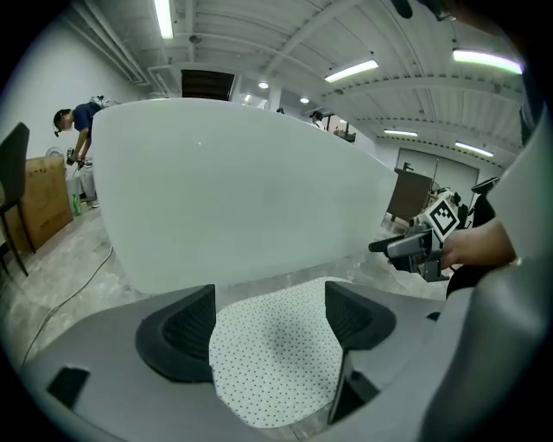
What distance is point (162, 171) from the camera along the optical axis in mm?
226

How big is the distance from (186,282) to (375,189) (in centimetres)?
91.9

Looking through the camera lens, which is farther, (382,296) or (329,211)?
(329,211)

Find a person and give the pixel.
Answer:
[79,127]

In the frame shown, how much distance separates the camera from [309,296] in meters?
0.458

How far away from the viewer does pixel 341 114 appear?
342.4cm

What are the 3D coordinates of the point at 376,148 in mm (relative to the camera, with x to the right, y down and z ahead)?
(4858, -3481, 4666)

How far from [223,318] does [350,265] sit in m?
0.670

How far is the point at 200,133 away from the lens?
0.226m

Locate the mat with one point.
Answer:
(272,363)

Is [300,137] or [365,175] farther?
[365,175]

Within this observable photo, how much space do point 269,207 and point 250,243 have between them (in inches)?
5.03

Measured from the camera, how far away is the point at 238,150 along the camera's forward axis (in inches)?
10.81

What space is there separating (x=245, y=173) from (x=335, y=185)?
321mm

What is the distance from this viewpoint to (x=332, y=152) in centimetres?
36.9

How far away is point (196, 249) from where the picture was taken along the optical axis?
0.341m

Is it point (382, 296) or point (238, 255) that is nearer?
point (382, 296)

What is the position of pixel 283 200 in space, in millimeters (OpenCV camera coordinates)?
(33, -66, 382)

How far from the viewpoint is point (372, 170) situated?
488 millimetres
